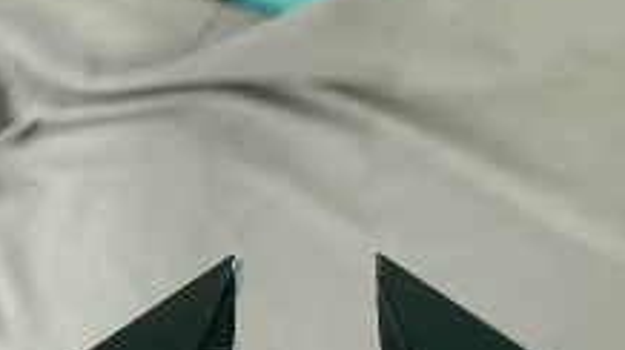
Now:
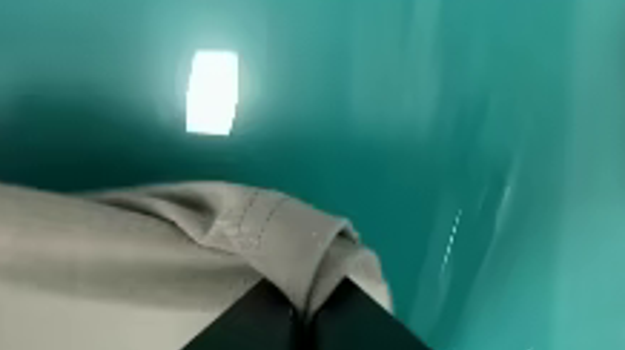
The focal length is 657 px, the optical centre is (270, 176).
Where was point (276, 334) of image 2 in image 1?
on the gripper
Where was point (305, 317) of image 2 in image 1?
on the gripper
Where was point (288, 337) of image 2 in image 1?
on the gripper
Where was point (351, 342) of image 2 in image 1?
on the gripper
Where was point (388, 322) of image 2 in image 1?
on the gripper
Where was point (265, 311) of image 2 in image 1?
on the gripper
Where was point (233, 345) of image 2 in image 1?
on the gripper
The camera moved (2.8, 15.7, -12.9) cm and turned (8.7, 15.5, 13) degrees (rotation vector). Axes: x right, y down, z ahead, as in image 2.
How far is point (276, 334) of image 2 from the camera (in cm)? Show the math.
Same point in image 1: it moves with the camera, so can't triangulate
Depth ≈ 12.0 cm
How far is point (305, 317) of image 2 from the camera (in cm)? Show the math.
Same point in image 1: it moves with the camera, so can't triangulate
Depth ≈ 13.4 cm
